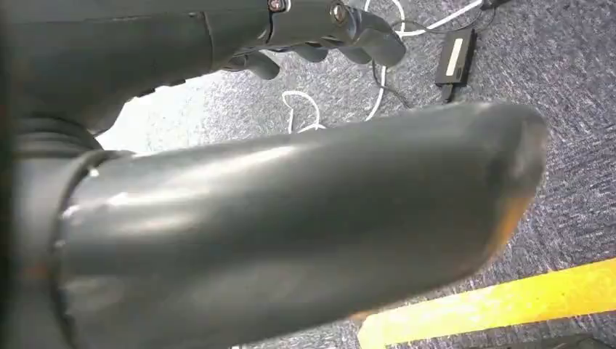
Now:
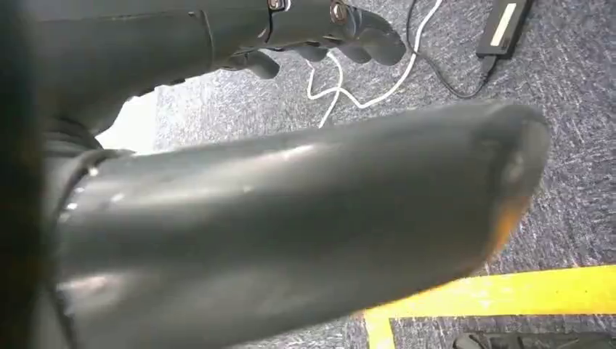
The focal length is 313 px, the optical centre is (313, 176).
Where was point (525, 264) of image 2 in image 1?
[505, 274]
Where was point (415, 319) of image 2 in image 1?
[410, 343]
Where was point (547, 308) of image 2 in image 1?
[531, 316]
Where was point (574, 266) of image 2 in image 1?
[549, 271]
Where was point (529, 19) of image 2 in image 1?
[476, 51]
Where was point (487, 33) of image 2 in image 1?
[442, 64]
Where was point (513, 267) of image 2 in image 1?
[495, 279]
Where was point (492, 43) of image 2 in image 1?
[447, 74]
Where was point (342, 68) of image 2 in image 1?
[318, 106]
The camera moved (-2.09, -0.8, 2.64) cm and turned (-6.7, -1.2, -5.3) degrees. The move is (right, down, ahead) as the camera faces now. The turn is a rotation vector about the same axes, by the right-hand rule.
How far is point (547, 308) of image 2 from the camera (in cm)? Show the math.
In image 1: (531, 316)
Lens distortion: small
Without the rotation = (531, 316) rotated by (6.7, 1.2, 5.3) degrees = (518, 295)
Parallax in x = 518 − 547 = -29 px
Pixels from centre = 518 − 313 = 205 px
Depth = (focal length × move right − pixels from centre × move ahead) / parallax = (313 × (-2.09) − 205 × 2.64) / (-29) = (-654.17 − 541.2) / (-29) = -1195.37 / (-29) = 41.2 cm
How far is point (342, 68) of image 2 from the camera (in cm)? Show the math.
In image 1: (318, 106)
Lens distortion: small
Without the rotation = (318, 106) rotated by (6.7, 1.2, 5.3) degrees = (333, 67)
Parallax in x = 333 − 342 = -9 px, too small to triangulate
Depth by eye ≈ 79.6 cm
